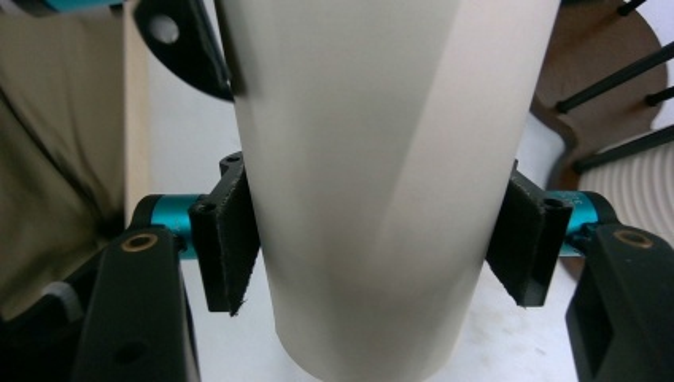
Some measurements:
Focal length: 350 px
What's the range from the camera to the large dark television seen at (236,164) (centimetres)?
no large dark television in this image
Point to a paper cup.
(382,182)
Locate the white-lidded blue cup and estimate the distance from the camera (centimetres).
not in view
